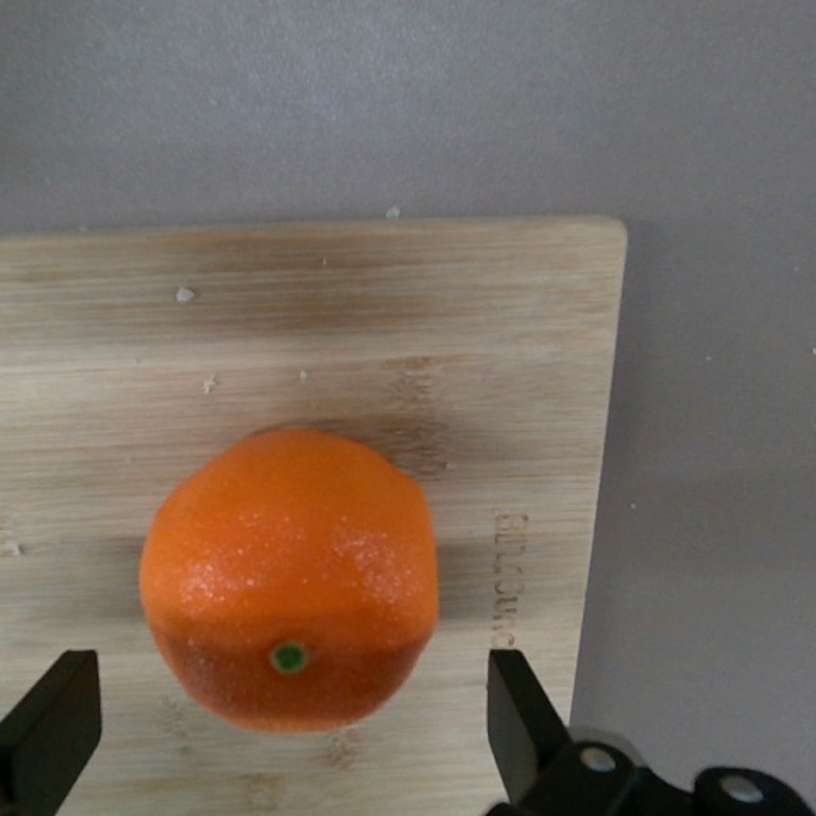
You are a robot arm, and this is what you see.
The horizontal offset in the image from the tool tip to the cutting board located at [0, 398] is 0.080 meters to the left.
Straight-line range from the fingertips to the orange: 0.040 meters.
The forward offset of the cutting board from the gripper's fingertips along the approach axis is 0.017 meters.
